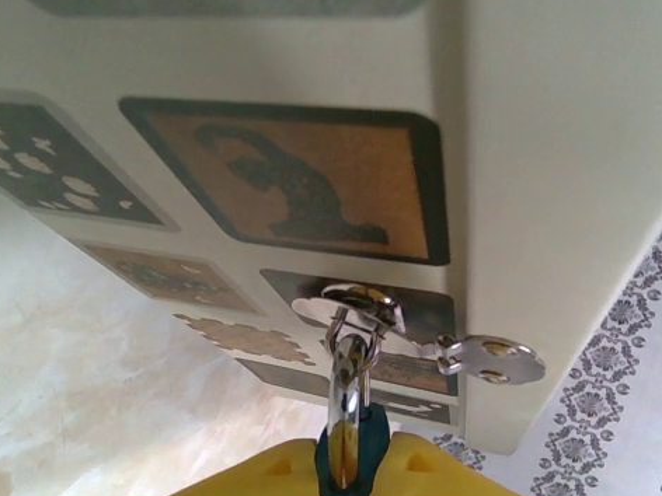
* **the spot at pixel (24,379) depth (from camera) (centimetres):** 13
* **lens-to-spot at pixel (241,411) distance (centimetres):** 24
* **nearest pick (the spot at pixel (272,439), the spot at pixel (386,460)):** spot at pixel (386,460)
